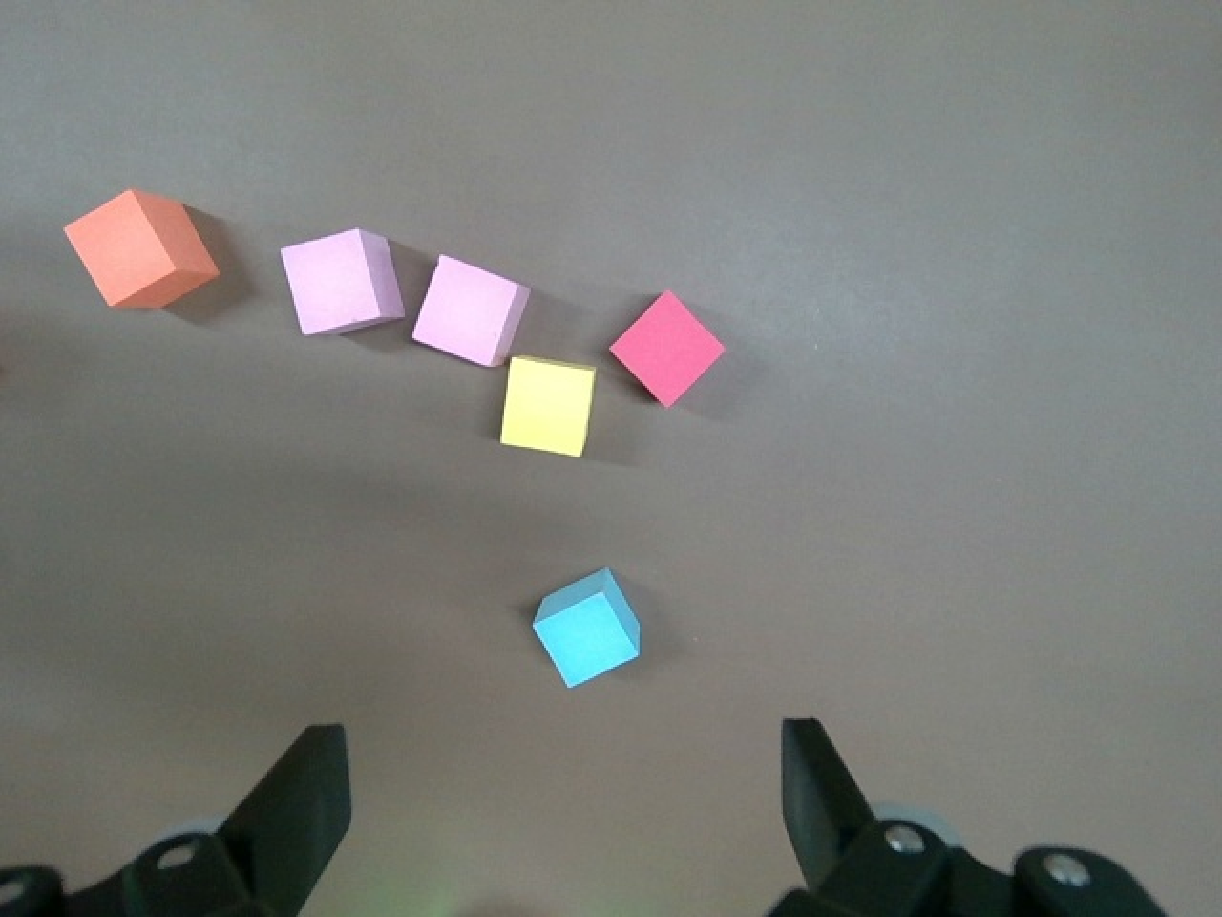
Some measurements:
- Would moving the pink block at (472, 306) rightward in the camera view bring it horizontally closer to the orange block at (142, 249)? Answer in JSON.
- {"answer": "no"}
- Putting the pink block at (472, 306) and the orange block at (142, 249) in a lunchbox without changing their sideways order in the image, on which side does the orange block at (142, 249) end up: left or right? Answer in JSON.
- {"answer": "left"}
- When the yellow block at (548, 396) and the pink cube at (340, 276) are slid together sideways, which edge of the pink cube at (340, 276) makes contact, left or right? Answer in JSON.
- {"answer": "right"}
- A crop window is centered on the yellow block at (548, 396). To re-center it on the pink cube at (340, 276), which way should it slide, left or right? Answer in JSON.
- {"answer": "left"}
